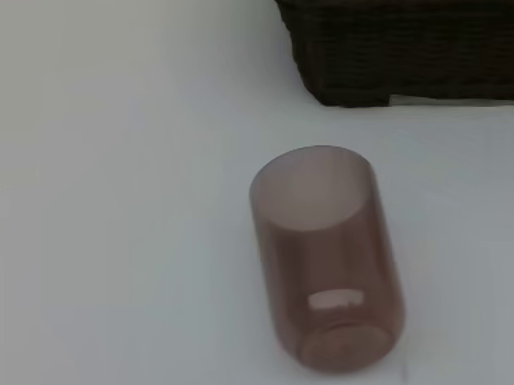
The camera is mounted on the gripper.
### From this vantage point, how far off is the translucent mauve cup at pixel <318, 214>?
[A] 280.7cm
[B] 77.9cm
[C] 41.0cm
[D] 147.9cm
C

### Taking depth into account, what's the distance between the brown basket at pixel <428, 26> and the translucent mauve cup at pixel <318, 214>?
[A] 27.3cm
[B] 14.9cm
B

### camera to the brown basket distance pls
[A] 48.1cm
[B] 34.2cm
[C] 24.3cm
A

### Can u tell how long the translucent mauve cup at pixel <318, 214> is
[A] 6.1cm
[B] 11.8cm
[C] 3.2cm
B

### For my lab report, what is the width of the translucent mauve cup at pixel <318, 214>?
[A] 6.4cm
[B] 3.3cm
A

